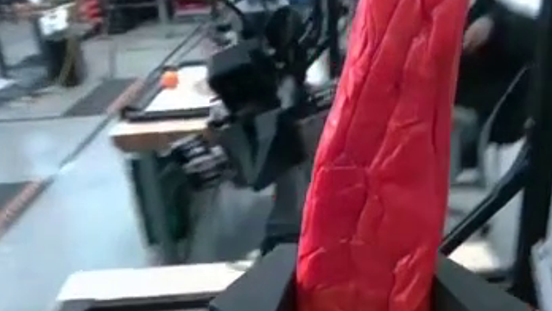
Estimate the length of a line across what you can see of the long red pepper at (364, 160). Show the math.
Actual size: about 2.3 cm
Endpoints: (316, 153), (448, 173)
Size in the image = sqrt((448 - 316)^2 + (173 - 153)^2) = 134 px
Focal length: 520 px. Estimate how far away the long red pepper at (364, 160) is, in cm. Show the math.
Distance from the camera = focal length * actual size / size in the image = 520 * 2.3 / 134 = 8.9 cm
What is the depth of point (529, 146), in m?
0.707
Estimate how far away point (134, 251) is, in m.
2.695
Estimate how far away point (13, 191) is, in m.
3.444
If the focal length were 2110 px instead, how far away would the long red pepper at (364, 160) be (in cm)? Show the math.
Distance from the camera = focal length * actual size / size in the image = 2110 * 2.3 / 134 = 36.2 cm
